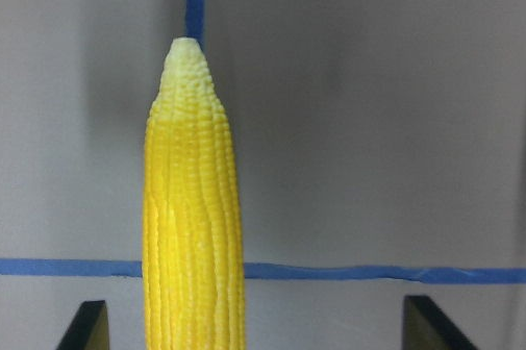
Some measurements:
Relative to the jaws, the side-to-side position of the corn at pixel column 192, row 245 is 23 mm to the left.
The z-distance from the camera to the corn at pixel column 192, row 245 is 222 mm.
